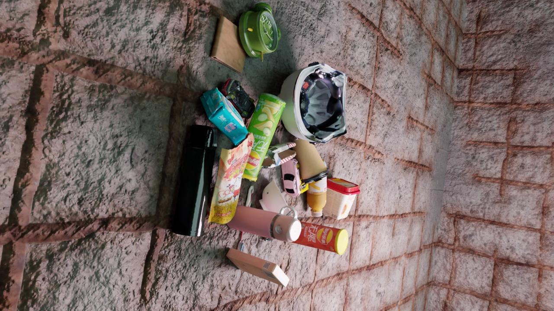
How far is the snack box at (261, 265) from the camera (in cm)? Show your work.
Opposite edges: (226, 255), (289, 278)
Real size parallel to the image plane ≈ 17.3 cm
Size in pixels = √((289 - 226)² + (278 - 255)²) = 67 px
Focal length ≈ 400 px
Distance from the camera = focal length × real size / size in pixels = 400 × 17.3 / 67 = 103.3 cm
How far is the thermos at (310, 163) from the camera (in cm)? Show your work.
Opposite edges: (301, 139), (314, 181)
Real size parallel to the image plane ≈ 13.5 cm
Size in pixels = √((314 - 301)² + (181 - 139)²) = 44 px
Distance from the camera = focal length × real size / size in pixels = 400 × 13.5 / 44 = 122.7 cm
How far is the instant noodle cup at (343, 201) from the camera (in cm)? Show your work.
Opposite edges: (345, 180), (333, 218)
Real size parallel to the image plane ≈ 14.2 cm
Size in pixels = √((345 - 333)² + (218 - 180)²) = 40 px
Distance from the camera = focal length × real size / size in pixels = 400 × 14.2 / 40 = 142.0 cm
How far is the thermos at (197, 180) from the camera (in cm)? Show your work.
Opposite edges: (203, 125), (186, 235)
Real size parallel to the image plane ≈ 24.7 cm
Size in pixels = √((203 - 186)² + (235 - 125)²) = 111 px
Distance from the camera = focal length × real size / size in pixels = 400 × 24.7 / 111 = 89.0 cm
